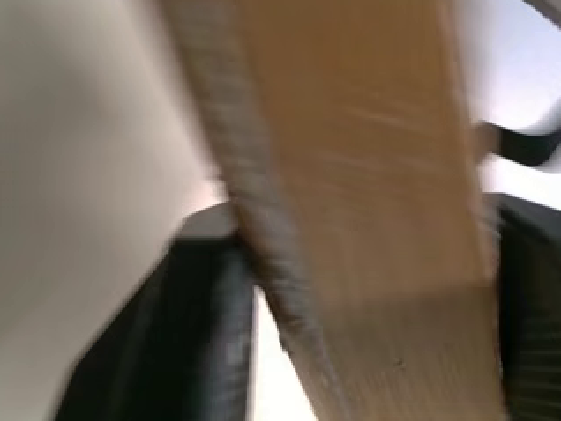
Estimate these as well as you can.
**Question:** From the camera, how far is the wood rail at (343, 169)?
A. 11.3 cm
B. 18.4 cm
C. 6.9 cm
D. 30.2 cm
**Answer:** C

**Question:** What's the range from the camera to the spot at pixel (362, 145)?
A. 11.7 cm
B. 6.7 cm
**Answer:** B

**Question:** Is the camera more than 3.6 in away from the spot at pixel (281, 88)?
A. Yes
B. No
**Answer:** B

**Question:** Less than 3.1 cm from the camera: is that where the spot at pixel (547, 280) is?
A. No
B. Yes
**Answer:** A

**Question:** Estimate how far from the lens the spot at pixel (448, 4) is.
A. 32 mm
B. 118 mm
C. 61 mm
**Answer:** C

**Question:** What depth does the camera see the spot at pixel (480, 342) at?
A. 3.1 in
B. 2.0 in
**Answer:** A

